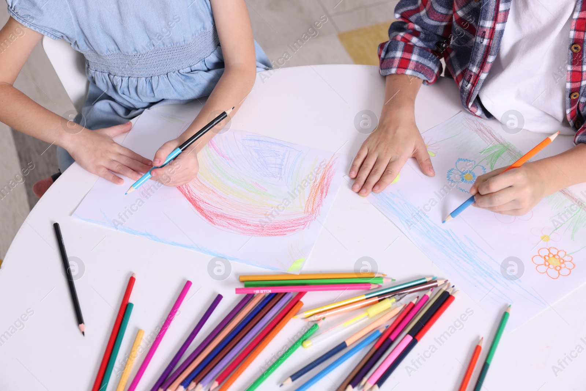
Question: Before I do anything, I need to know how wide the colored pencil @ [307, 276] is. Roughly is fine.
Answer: 6 mm

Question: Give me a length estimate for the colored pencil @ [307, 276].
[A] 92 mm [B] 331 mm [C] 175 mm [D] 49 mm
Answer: C

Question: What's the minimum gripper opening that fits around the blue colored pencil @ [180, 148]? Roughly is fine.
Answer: 8 mm

